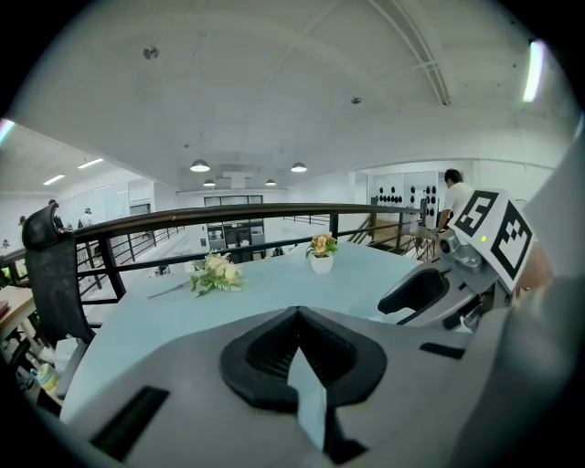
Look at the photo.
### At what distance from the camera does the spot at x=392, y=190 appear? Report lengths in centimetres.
436.6

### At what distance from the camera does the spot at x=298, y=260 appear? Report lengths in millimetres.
615

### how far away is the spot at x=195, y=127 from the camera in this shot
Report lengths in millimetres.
2479

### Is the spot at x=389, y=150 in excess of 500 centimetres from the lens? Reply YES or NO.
NO

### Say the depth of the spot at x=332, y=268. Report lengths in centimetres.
53.1

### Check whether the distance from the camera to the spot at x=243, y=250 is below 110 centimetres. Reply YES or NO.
YES

